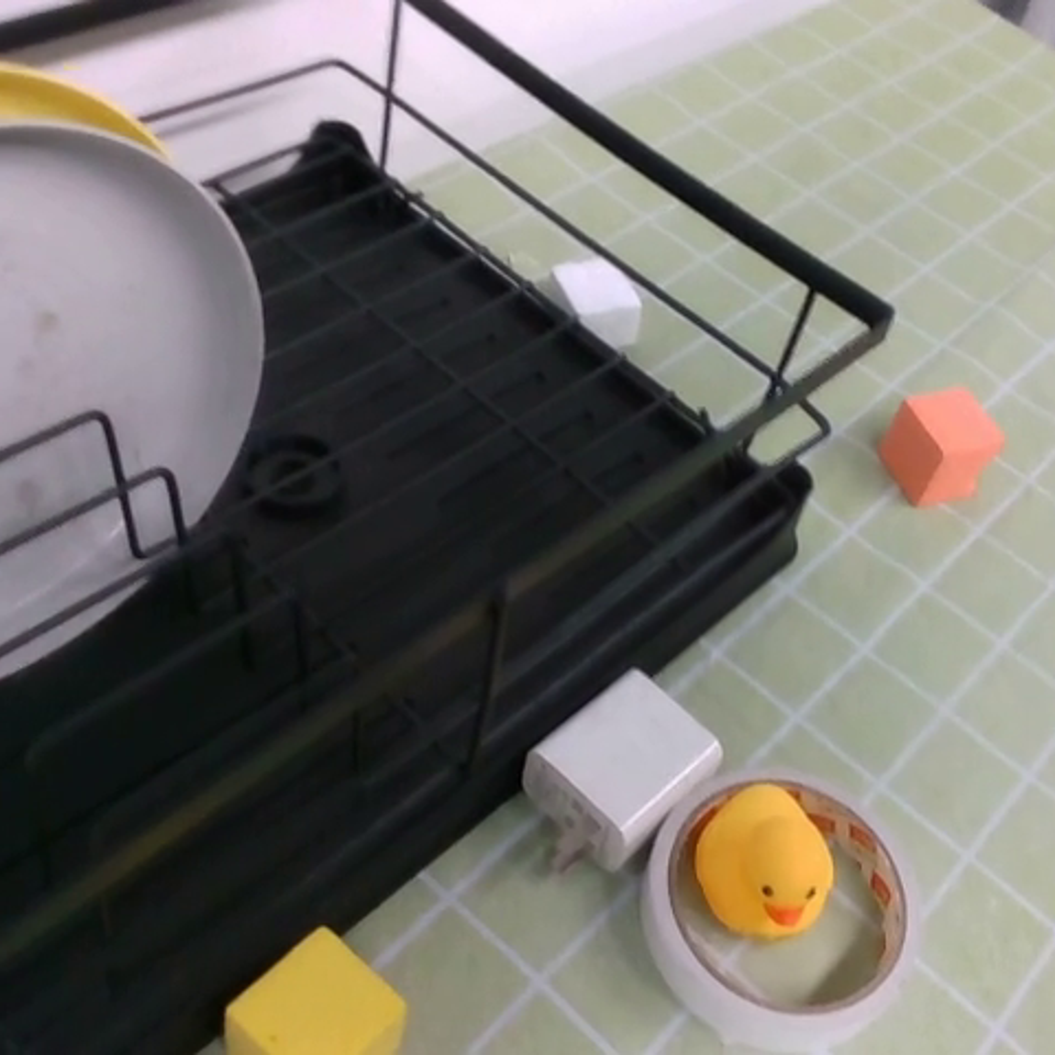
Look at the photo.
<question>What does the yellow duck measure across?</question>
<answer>4.8 centimeters</answer>
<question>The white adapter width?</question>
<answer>5.9 centimeters</answer>
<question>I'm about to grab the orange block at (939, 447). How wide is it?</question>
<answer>5.2 centimeters</answer>
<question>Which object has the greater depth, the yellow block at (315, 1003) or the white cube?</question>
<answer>the white cube</answer>
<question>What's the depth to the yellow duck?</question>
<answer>44.1 centimeters</answer>
